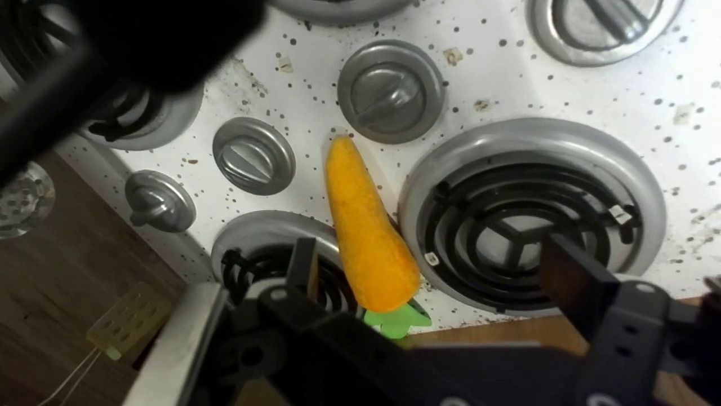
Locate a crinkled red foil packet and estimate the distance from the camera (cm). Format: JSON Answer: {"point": null, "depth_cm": null}
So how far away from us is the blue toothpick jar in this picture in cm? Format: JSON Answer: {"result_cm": null}
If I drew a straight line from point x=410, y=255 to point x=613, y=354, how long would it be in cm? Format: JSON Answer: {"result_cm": 16.9}
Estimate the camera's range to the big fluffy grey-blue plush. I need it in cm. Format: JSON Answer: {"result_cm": null}
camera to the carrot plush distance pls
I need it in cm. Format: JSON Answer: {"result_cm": 23.5}
